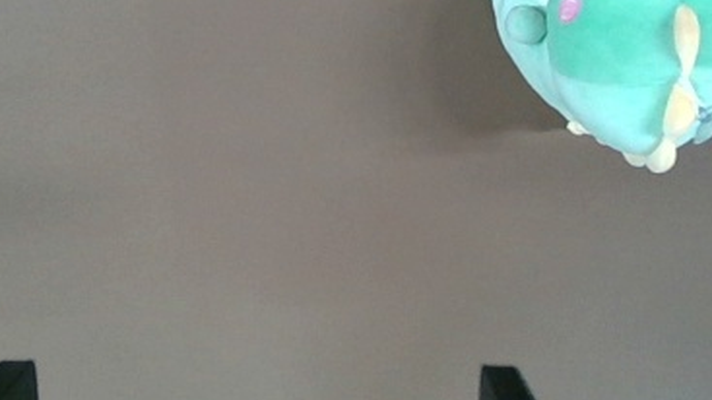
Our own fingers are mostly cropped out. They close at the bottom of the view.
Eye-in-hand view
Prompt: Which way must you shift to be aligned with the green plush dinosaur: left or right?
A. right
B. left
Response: A

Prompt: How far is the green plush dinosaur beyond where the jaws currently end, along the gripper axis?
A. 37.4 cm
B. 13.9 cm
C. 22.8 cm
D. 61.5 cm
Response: C

